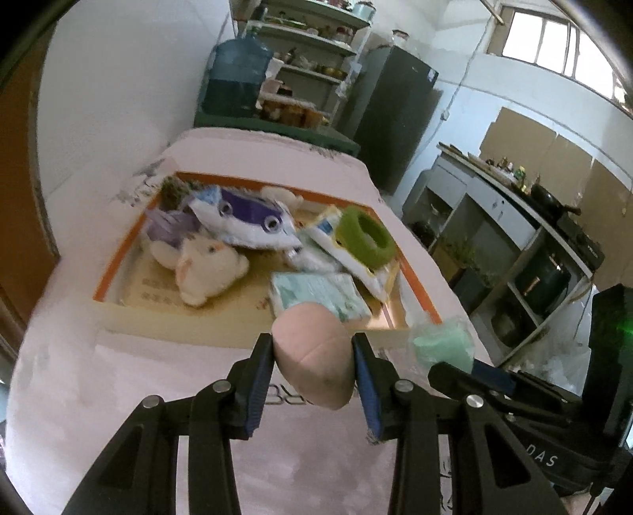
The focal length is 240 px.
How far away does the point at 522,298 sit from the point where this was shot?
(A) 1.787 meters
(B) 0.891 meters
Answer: B
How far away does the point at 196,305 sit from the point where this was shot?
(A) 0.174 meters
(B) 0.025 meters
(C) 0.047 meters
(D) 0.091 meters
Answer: A
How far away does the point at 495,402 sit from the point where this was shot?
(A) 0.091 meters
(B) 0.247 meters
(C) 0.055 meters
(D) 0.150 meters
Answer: A
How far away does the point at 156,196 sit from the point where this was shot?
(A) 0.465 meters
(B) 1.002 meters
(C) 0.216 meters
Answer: C
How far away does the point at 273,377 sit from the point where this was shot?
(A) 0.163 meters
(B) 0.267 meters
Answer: A
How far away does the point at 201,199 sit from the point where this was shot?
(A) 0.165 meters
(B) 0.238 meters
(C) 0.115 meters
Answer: A
